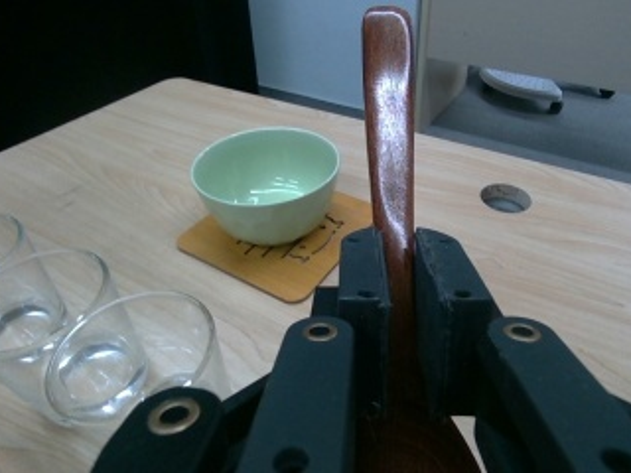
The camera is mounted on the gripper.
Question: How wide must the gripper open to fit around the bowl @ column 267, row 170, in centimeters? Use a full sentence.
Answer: The real width of the bowl @ column 267, row 170 is roughly 11.2 centimeters.

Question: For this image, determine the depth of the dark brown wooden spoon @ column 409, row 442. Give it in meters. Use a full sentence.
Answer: The distance from the camera to the dark brown wooden spoon @ column 409, row 442 is 0.083 meters.

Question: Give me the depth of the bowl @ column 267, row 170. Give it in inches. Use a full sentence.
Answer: The distance between the lens and the bowl @ column 267, row 170 is 16.2 inches.

